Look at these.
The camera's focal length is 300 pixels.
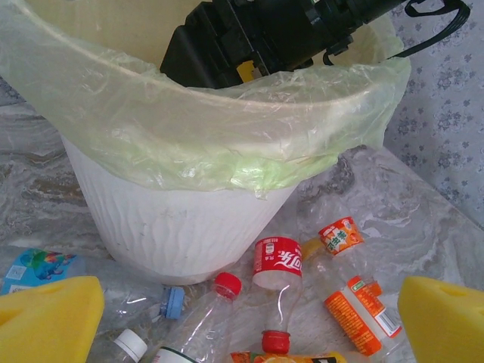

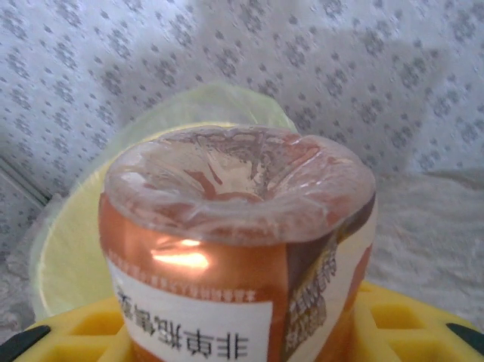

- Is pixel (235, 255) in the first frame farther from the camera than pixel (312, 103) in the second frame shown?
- no
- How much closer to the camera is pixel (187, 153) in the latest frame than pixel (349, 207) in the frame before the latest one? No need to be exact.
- 0.44 m
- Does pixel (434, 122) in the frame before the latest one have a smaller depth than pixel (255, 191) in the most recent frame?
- no
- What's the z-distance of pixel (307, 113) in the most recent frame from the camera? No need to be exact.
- 0.54 m
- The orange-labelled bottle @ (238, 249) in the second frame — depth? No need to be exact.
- 0.04 m
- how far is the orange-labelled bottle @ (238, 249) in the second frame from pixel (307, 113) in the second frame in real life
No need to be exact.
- 0.53 m
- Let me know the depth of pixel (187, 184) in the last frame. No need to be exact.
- 0.08 m
